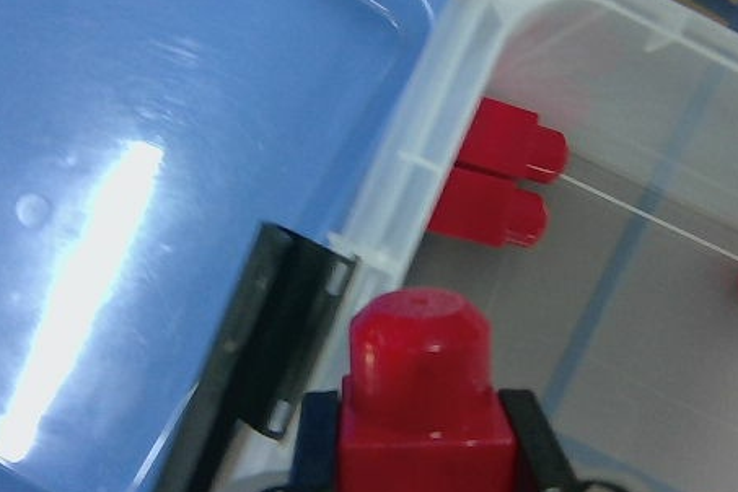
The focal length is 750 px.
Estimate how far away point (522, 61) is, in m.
0.30
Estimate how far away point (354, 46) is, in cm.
37.2
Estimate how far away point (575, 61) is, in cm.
28.5
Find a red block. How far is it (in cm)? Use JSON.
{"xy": [419, 416], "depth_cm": 13.9}
